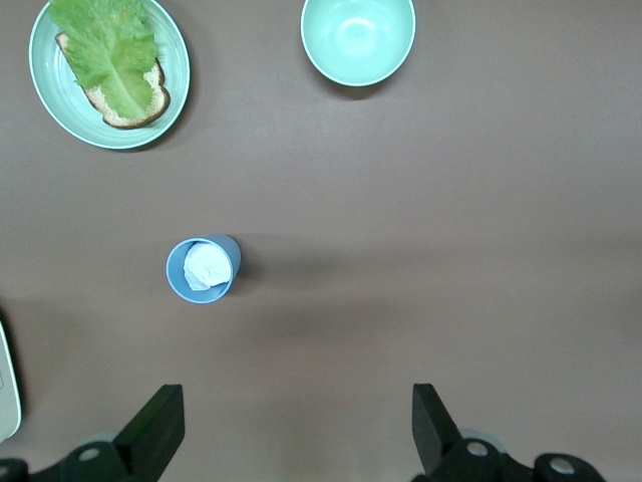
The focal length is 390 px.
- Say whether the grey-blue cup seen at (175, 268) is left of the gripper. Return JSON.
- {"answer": true}
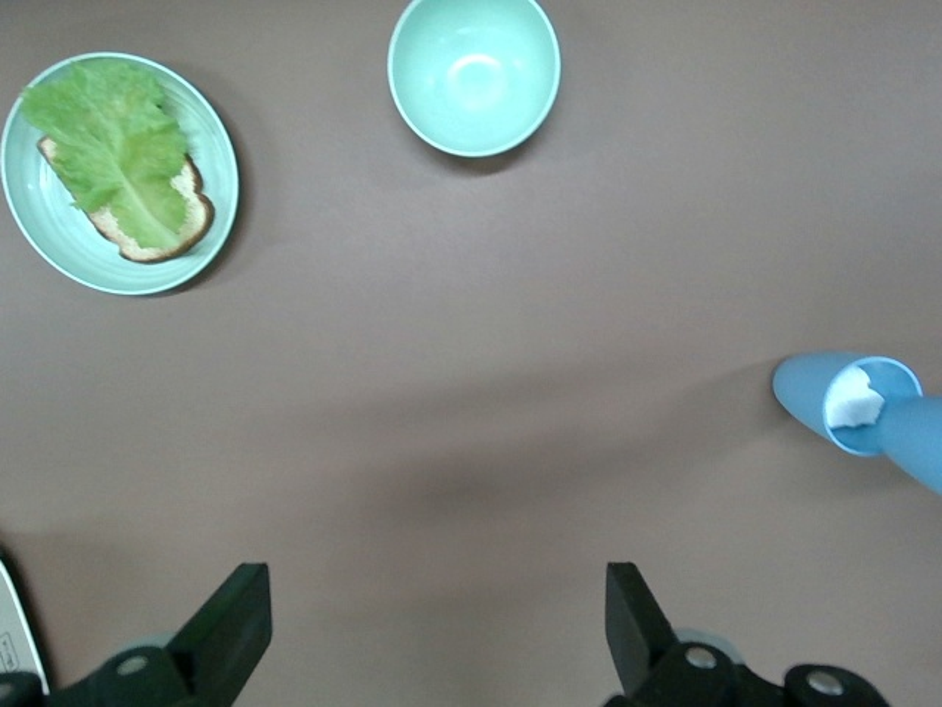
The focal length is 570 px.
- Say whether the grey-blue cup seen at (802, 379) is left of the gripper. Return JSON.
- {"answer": false}
